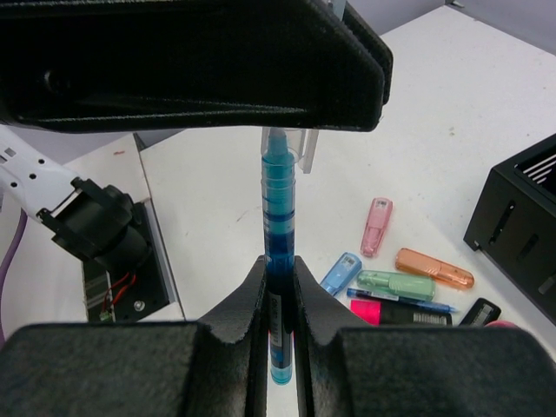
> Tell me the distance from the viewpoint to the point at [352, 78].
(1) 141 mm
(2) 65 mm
(2)
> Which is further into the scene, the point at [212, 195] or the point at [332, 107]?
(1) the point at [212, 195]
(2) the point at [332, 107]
(1)
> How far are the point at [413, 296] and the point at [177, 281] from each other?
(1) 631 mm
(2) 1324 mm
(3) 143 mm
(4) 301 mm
(4)
